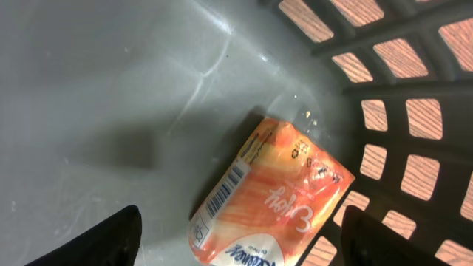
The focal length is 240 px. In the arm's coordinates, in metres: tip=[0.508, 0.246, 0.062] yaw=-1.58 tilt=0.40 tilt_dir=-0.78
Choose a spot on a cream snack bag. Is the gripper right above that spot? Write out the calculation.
Cream snack bag: pixel (263, 213)
Where the gripper would land: (212, 177)
Offset right in the image ≈ 0.021 m
Offset up in the image ≈ -0.012 m
Image right, in the arm's axes = (cos(yaw), sin(yaw)) = (cos(-1.58), sin(-1.58)) = (-0.009, -1.000)
Image up, in the arm's axes = (-sin(yaw), cos(yaw)) = (1.000, -0.009)
Move = offset right * image right + offset up * image up = 0.021 * (-0.009, -1.000) + (-0.012) * (1.000, -0.009) = (-0.012, -0.021) m
Target = tip + move = (0.508, 0.246) + (-0.012, -0.021) = (0.496, 0.225) m
Length of the move = sqrt((-0.012)^2 + (-0.021)^2) = 0.024 m
Lined up (within 0.02 m)? 0.024 >= 0.02, so no
